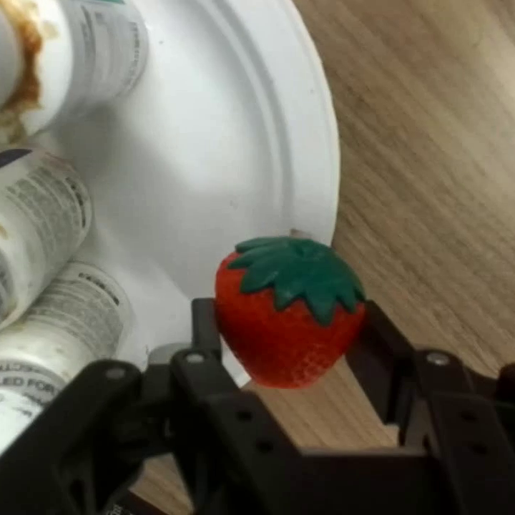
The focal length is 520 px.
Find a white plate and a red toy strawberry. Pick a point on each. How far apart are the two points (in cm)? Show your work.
White plate: pixel (204, 158), depth ≈ 19.1 cm
Red toy strawberry: pixel (290, 295), depth ≈ 14.8 cm
Gap across the image ≈ 5.2 cm
Depth gap = 19.1 − 14.8 = 4.3 cm
Distance = √(gap across the image² + depth gap²) = √(5.2² + 4.3²) = 6.7 cm
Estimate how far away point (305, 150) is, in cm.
16.9
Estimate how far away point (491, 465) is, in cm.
8.3
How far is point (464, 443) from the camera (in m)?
0.09
